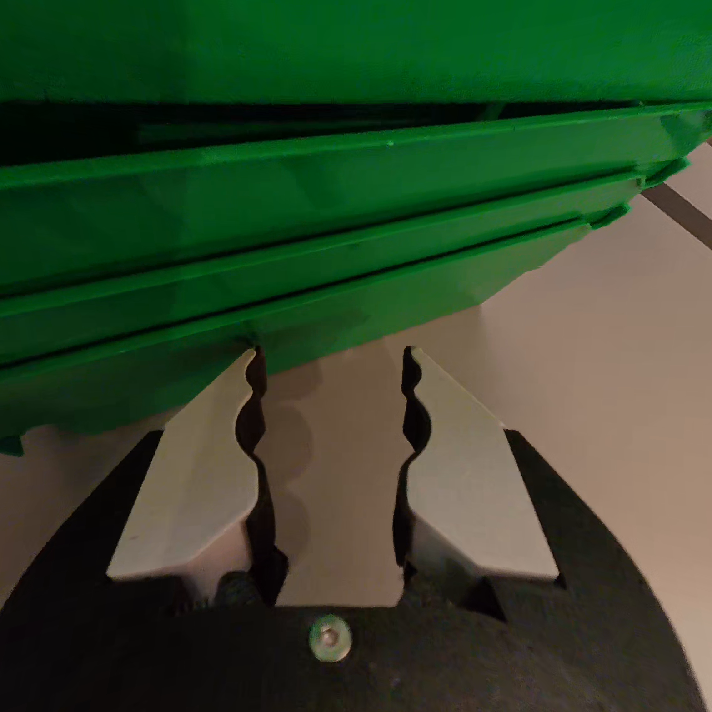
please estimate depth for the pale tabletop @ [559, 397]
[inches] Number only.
10.6
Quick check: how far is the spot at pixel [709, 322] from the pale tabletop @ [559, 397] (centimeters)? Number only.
20.7
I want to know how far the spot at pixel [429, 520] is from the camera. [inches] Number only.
2.7
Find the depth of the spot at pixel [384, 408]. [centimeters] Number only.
22.6
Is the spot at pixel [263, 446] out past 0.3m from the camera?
no
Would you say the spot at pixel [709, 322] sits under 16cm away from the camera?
no
